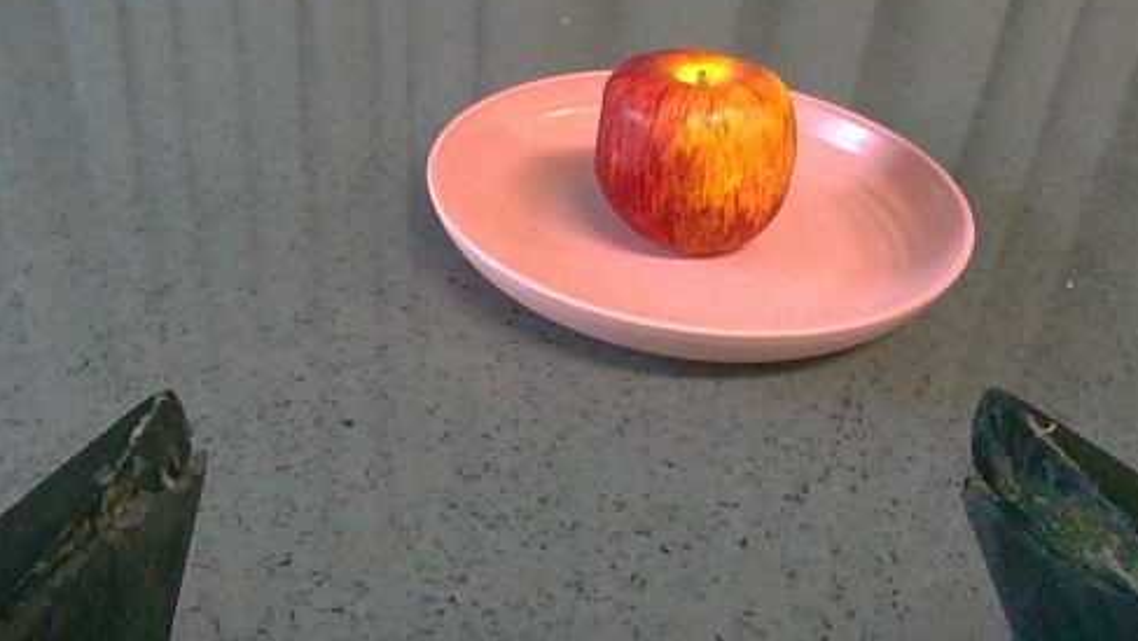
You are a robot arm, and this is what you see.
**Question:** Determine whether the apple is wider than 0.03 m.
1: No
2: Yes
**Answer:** 2

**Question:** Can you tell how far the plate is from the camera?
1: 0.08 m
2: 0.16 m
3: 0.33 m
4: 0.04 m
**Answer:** 3

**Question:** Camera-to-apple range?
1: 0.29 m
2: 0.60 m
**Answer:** 1

